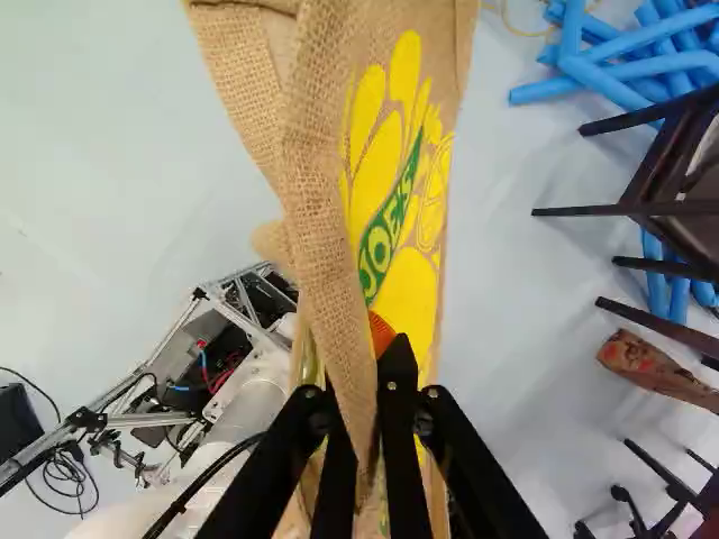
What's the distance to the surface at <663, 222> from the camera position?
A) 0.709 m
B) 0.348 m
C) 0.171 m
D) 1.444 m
A)
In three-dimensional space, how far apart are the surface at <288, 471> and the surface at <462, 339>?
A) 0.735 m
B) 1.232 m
B)
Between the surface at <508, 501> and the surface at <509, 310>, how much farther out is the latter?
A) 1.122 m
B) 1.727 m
A)
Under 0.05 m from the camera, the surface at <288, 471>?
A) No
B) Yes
A)
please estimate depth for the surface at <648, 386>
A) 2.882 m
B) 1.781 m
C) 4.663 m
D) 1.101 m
D)
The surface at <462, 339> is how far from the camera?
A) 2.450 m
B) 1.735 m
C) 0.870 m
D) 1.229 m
D)
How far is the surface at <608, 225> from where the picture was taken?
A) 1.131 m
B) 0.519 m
A)
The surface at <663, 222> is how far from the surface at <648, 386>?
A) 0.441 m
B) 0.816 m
B)
